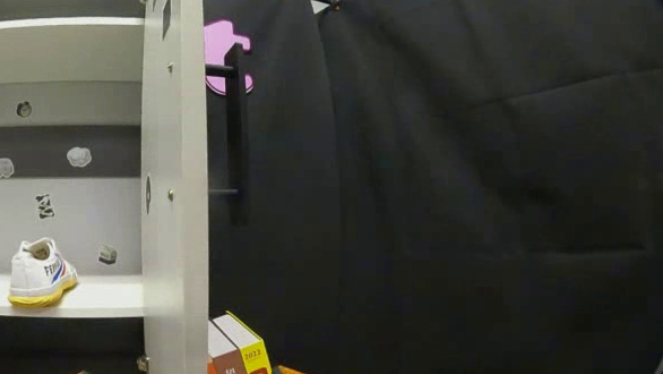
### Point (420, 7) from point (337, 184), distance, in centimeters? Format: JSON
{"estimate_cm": 65.9}

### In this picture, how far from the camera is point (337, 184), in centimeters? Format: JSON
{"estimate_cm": 109.8}

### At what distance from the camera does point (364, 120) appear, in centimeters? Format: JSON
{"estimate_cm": 109.0}

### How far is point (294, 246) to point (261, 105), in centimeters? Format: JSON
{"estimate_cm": 45.7}

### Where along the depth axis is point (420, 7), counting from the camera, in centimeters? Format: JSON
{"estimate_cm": 93.7}

